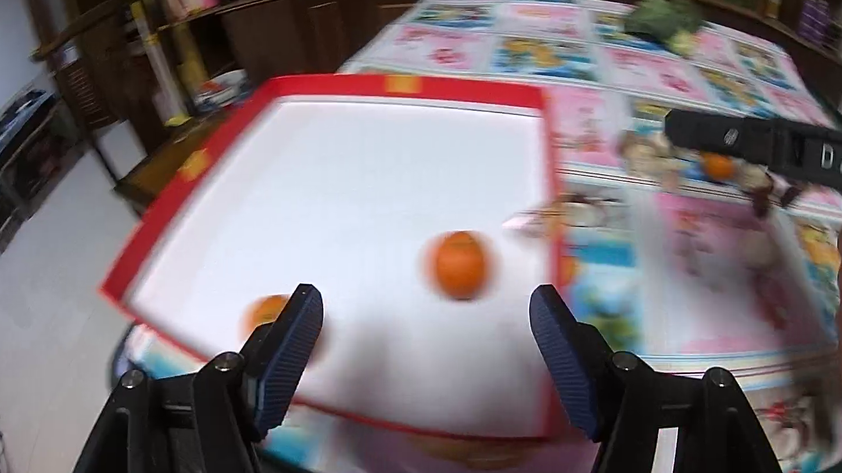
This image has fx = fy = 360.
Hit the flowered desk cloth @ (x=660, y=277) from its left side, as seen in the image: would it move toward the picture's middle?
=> No
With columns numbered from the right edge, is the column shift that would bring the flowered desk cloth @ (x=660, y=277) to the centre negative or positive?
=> Positive
